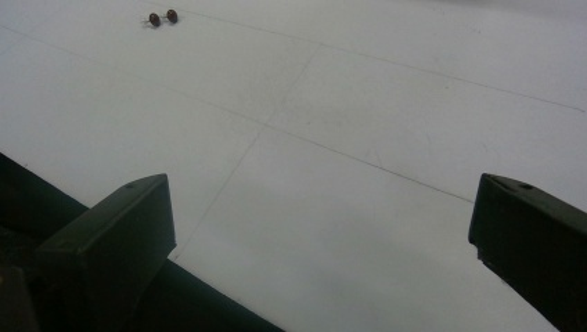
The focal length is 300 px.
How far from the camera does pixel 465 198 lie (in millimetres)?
177

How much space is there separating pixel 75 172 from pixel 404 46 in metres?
0.273

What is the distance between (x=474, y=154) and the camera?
190 mm

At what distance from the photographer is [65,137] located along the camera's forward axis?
24.0cm

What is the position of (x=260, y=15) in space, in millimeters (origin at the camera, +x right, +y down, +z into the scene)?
(-30, -142, 285)

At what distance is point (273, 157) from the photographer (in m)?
0.207

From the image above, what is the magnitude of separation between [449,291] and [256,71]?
0.670ft

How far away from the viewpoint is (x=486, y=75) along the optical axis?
8.62 inches

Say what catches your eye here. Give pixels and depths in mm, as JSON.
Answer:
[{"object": "beads", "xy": [172, 17], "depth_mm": 293}]

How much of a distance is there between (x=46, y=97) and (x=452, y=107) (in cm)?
33.7

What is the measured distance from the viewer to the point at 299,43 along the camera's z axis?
0.260m

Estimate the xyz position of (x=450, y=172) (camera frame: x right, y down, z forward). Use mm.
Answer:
(98, 4, 186)

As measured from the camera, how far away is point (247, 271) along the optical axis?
0.172 meters

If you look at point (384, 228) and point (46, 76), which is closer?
point (384, 228)

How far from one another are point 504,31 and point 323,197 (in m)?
0.203

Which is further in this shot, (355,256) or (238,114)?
(238,114)

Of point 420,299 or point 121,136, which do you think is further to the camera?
point 121,136

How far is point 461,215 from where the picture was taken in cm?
17.2
